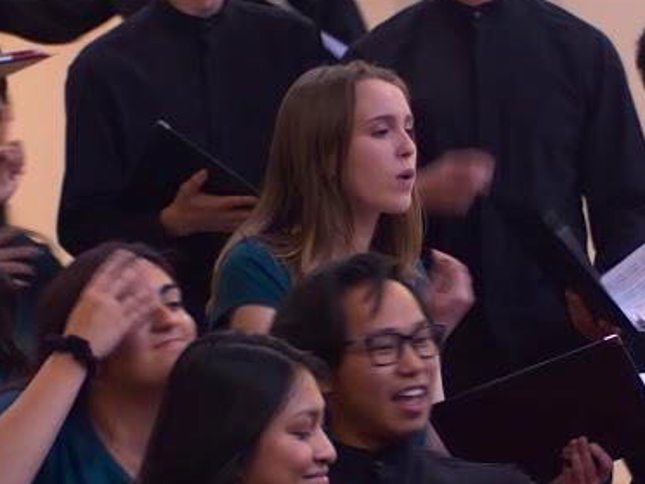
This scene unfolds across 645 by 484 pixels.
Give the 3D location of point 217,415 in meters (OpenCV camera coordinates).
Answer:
(-0.12, 0.20, 4.94)

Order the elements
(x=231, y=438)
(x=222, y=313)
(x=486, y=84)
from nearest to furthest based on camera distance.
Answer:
(x=231, y=438), (x=222, y=313), (x=486, y=84)

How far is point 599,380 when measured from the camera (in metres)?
5.94

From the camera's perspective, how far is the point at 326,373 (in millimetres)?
5280

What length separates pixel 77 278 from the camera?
5664mm

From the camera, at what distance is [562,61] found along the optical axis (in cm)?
734

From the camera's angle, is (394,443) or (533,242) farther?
(533,242)

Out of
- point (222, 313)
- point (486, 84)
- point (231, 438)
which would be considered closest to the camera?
point (231, 438)

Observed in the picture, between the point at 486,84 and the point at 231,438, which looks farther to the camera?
the point at 486,84

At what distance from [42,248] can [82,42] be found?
3.86 metres

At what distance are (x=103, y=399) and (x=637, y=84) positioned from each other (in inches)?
193

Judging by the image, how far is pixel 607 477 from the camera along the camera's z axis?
645 centimetres

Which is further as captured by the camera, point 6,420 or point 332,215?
point 332,215

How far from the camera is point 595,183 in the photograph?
287 inches

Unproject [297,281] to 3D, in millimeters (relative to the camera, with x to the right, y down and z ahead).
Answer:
(-35, 56, 6090)

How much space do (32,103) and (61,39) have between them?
1.70 meters

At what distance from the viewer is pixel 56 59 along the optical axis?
1095cm

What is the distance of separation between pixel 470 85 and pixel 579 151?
213 millimetres

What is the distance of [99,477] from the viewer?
17.9 ft

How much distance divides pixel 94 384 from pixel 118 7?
3.32 meters

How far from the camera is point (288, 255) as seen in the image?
6.23m

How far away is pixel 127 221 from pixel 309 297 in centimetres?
135

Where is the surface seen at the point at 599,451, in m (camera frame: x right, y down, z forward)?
(0.39, 0.30, 6.19)
